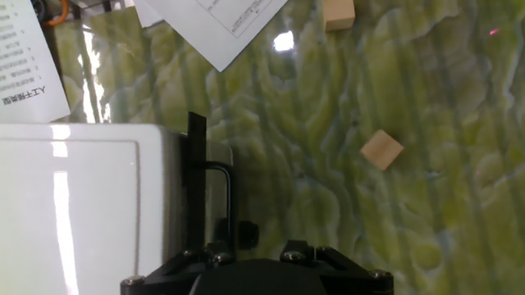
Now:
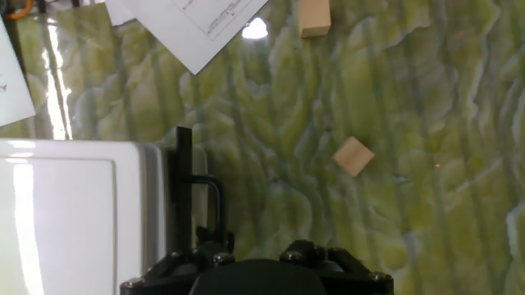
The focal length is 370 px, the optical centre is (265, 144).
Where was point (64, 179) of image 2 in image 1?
[90, 161]
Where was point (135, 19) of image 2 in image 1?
[163, 20]
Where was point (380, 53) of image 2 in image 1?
[407, 44]
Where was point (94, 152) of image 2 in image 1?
[119, 133]
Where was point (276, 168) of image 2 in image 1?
[302, 163]
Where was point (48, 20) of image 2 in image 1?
[83, 25]
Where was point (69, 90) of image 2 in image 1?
[102, 90]
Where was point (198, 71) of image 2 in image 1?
[224, 69]
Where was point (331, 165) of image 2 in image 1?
[359, 159]
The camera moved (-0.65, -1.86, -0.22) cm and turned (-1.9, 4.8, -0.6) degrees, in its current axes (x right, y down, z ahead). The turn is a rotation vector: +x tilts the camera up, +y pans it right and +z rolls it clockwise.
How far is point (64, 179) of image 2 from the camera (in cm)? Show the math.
Same point in image 1: (90, 161)
Lens distortion: small
With the camera's turn undone = (90, 161) rotated by (1.9, -4.8, 0.6) degrees = (50, 147)
Shift in y = 147 - 179 = -32 px
Pixels from centre = 147 - 144 = 3 px
Depth = (focal length × move down - pixels from centre × move ahead) / shift = (370 × (-1.86) - 3 × (-0.22)) / (-32) = (-688.2 - (-0.66)) / (-32) = -687.54 / (-32) = 21.5 cm
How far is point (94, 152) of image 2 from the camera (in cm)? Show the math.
Same point in image 1: (119, 133)
Lens distortion: small
With the camera's turn undone = (119, 133) rotated by (1.9, -4.8, 0.6) degrees = (82, 118)
Shift in y = 118 - 152 = -34 px
Pixels from centre = 118 - 144 = -26 px
Depth = (focal length × move down - pixels from centre × move ahead) / shift = (370 × (-1.86) - (-26) × (-0.22)) / (-34) = (-688.2 - 5.72) / (-34) = -693.92 / (-34) = 20.4 cm
